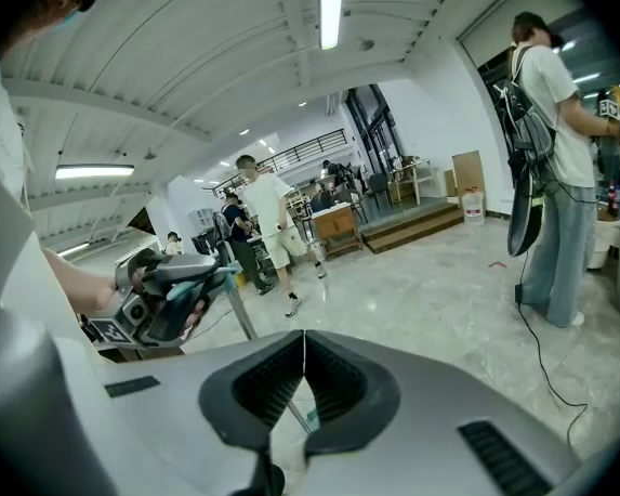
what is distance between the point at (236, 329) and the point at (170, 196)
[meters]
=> Measured in 3D, the distance from the point at (236, 329) to the point at (170, 196) is 3.191 meters.
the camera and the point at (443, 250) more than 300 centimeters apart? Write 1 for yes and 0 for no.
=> 0
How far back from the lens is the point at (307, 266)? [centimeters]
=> Along the camera's viewing axis, the point at (307, 266) is 266.5 centimeters out.
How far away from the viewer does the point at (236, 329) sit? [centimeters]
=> The z-distance from the camera to the point at (236, 329) is 164.7 centimeters.
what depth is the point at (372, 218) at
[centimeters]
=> The distance between the lens and the point at (372, 218) is 293.6 centimeters.
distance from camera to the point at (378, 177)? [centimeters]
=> The point at (378, 177) appears at a camera distance of 323.3 centimeters.
